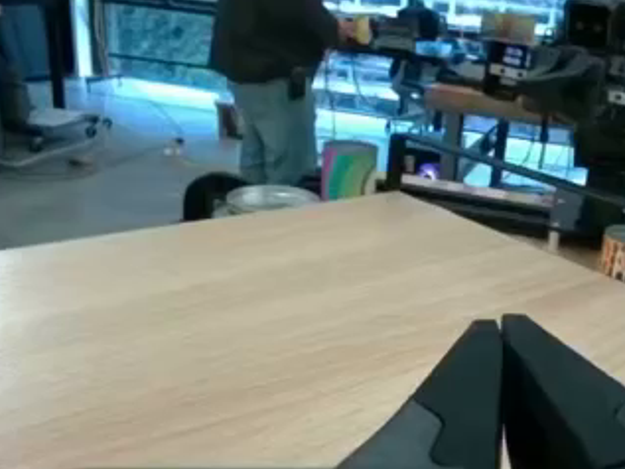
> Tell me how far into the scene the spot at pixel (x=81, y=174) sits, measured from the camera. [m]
around 3.609 m
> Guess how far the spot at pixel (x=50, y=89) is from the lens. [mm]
around 4284 mm
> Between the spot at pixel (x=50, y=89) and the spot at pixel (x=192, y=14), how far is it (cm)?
around 126.4 cm
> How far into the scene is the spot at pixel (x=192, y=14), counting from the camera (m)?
around 5.015 m
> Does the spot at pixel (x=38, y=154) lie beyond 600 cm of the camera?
nope
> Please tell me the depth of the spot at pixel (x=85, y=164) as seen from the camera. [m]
around 3.815 m
